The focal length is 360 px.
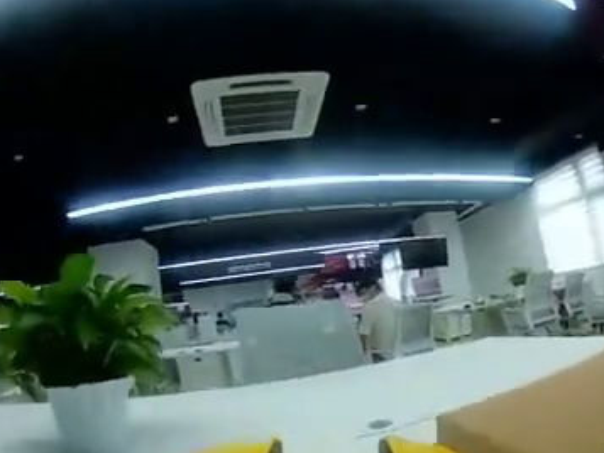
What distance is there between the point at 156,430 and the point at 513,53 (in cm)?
321.7

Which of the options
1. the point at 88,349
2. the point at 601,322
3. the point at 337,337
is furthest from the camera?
the point at 601,322

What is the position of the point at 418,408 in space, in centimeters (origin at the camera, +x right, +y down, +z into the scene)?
(19.9, 30.5, 52.5)

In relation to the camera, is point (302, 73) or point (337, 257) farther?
point (337, 257)

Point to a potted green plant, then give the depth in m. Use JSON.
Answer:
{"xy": [87, 349], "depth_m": 0.437}

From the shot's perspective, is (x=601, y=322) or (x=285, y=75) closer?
(x=285, y=75)

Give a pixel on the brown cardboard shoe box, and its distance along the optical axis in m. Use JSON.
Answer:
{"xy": [586, 425], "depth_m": 0.140}

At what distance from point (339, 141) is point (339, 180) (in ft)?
2.75

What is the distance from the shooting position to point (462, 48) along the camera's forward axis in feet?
7.52

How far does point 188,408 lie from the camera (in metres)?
0.79

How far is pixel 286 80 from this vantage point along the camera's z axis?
92.71 inches

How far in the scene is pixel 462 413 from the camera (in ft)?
0.77

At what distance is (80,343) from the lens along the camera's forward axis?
0.43m

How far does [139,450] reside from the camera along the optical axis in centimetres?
46.4

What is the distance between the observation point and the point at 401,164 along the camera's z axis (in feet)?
13.99

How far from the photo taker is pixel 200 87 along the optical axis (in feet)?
7.42

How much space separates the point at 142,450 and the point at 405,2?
248.3 centimetres

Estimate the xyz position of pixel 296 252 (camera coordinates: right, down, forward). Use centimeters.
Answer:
(-7.8, 40.6, 553.6)

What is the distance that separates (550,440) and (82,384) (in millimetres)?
578
